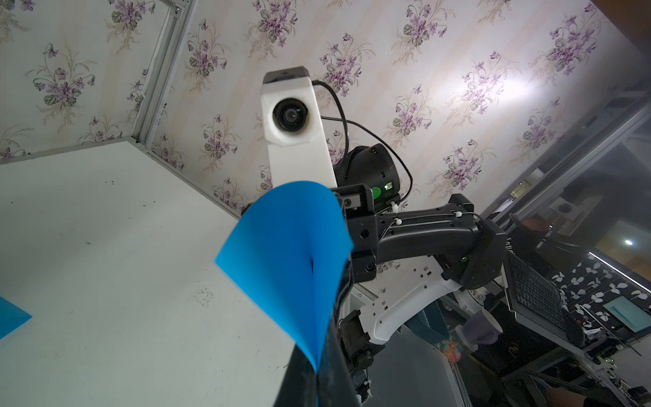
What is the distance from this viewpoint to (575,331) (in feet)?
2.519

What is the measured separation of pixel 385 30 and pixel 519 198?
0.579 meters

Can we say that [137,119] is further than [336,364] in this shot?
Yes

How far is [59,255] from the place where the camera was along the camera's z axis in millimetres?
378

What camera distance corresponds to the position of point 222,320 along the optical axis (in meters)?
0.477

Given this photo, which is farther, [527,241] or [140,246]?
[527,241]

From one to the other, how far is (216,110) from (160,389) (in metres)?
0.654

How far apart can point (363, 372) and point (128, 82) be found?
90.0cm

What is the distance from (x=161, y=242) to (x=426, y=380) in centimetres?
82.5

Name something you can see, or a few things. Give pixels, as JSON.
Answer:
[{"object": "paper", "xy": [289, 256]}]

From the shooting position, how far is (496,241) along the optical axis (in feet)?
1.170

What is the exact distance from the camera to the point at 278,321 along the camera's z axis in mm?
71

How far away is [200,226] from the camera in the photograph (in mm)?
615

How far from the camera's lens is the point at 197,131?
2.454 feet

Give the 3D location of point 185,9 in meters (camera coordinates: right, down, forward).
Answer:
(-0.370, -0.479, 0.606)

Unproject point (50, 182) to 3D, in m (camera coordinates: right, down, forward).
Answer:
(-0.546, -0.039, 0.451)

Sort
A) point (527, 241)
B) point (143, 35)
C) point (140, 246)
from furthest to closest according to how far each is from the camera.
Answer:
point (527, 241) → point (143, 35) → point (140, 246)

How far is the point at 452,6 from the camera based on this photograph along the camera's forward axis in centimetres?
60.4
